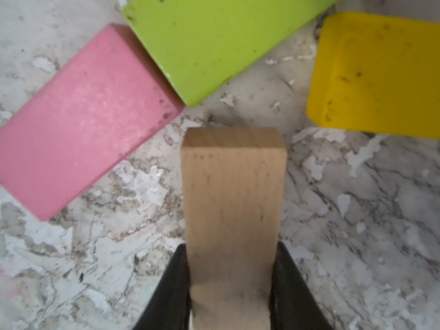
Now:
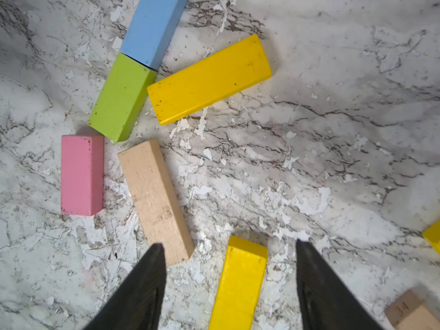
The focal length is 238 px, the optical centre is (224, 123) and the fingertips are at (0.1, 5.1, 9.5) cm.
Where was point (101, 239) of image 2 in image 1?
[59, 243]
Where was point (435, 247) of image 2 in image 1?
out of view
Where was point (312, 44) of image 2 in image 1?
out of view
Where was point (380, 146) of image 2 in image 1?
out of view
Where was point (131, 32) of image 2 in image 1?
out of view
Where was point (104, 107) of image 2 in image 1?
out of view
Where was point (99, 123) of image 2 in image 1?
[157, 34]
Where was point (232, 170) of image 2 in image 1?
[364, 245]
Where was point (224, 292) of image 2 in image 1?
out of view
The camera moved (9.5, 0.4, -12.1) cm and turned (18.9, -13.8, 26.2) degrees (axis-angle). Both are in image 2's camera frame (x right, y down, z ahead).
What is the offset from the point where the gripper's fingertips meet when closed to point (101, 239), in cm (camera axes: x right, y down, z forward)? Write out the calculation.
Match in image 1: (59, 243)
Lens distortion: small
Corrected for the turn = (59, 243) rotated by (-18.9, 13.8, -26.2) degrees = (194, 408)
Parallax in y = 408 - 239 = 169 px
Pixels from centre = 408 - 123 = 285 px
Depth = (focal length * move down - pixels from centre * move ahead) / parallax = (238 * 0.4 - 285 * (-12.1)) / 169 = (95.2 - (-3448.5)) / 169 = 3543.7 / 169 = 21.0 cm
Right of the camera ≈ -10.8 cm
Down from the camera ≈ 9.6 cm
From the fingertips = (right, down, depth) - fingertips = (-10.8, 9.6, 21.0) - (0.1, 5.1, 9.5) = (-10.9, 4.5, 11.5) cm
Between the fingers? no
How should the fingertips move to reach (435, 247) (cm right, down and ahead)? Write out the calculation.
Match in image 1: out of view, so can't triangulate
Depth by eye ≈ 15.7 cm
Right of the camera ≈ 14.0 cm
Down from the camera ≈ 7.7 cm
From the fingertips = (right, down, depth) - fingertips = (14.0, 7.7, 15.7) - (0.1, 5.1, 9.5) = (13.9, 2.6, 6.2) cm
Between the fingers? no
